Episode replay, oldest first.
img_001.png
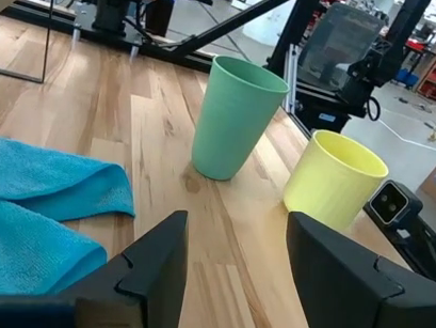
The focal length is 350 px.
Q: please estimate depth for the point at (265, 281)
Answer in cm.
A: Roughly 29.6 cm.
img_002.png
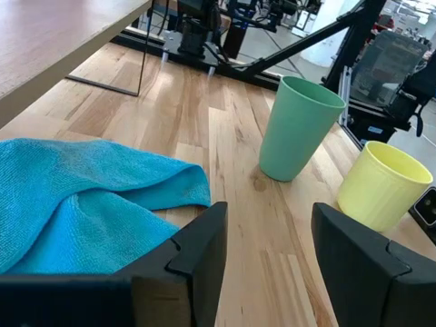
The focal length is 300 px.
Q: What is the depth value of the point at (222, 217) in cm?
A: Roughly 9.0 cm.
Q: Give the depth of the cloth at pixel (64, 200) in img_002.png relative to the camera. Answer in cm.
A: Approximately 22.1 cm.
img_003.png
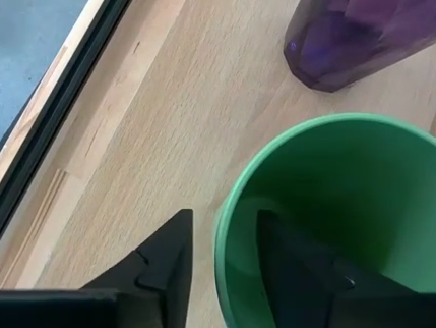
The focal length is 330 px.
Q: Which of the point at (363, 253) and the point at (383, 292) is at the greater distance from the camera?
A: The point at (363, 253), by depth.
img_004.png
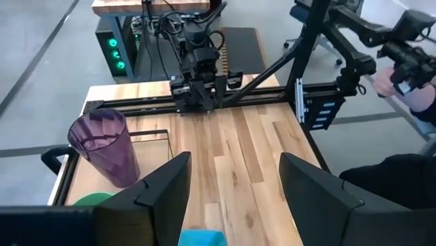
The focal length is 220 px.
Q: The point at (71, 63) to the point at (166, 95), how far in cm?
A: That's roughly 225.4 cm.
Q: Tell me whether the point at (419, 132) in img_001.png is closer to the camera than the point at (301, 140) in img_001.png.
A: no
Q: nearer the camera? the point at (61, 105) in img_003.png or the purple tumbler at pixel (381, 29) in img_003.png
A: It looks like the purple tumbler at pixel (381, 29) in img_003.png is nearer.
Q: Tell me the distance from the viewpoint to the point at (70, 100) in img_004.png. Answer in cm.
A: 206.3 cm from the camera.
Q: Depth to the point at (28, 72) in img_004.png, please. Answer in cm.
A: Depth: 234.1 cm.
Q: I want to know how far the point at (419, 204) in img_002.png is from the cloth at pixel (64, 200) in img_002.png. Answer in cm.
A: Approximately 44.9 cm.
